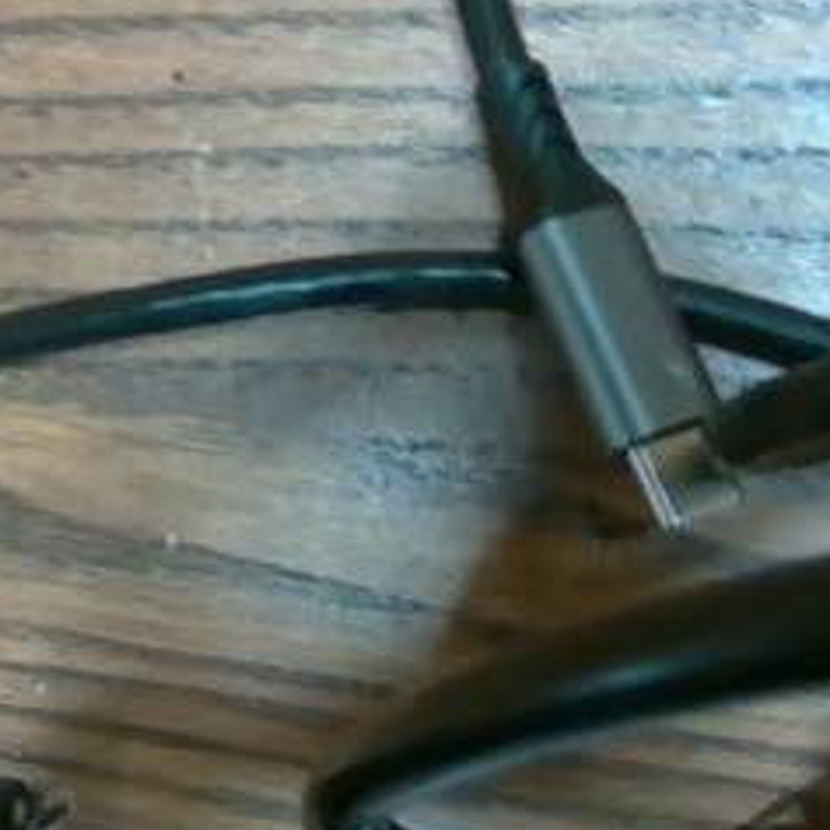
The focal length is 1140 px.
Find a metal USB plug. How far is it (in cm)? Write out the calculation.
Pixel: (583, 250)
Opposite edges: (566, 214), (702, 513)
Size in pixels = √((702 − 566)² + (513 − 214)²) = 328 px
Actual size ≈ 2.9 cm
Distance = focal length × actual size ÷ size in pixels = 1140 × 2.9 ÷ 328 = 10.1 cm
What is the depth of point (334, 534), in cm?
11.4
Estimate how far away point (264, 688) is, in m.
0.12
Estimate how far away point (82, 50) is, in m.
0.12
